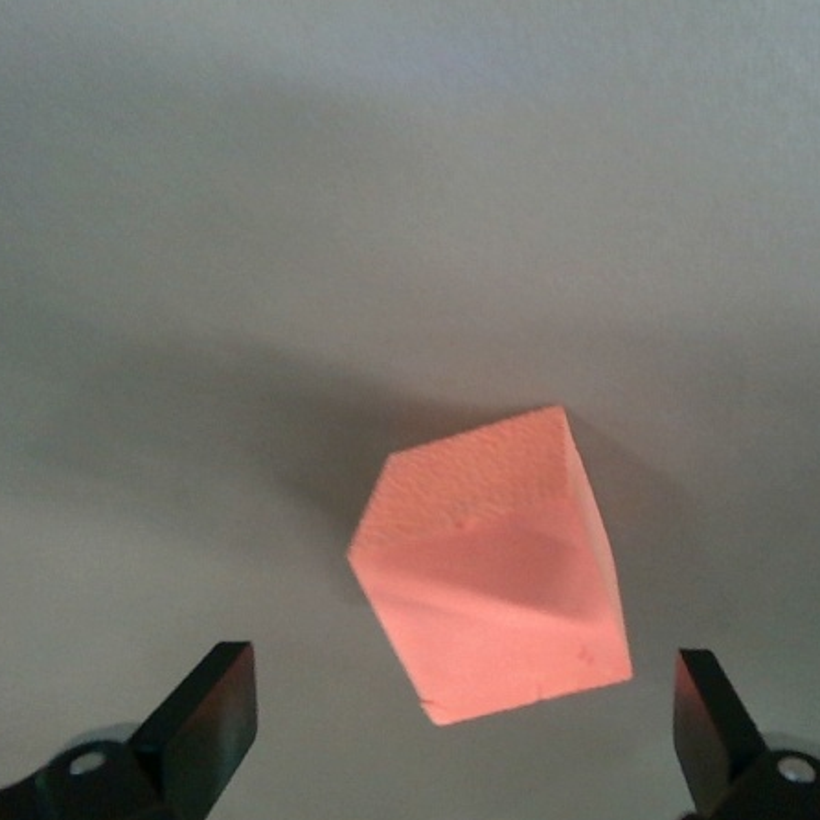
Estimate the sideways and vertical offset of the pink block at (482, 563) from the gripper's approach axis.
0.003m right, then 0.023m up
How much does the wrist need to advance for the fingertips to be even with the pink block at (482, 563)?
0.018m
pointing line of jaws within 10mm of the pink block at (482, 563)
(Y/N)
N
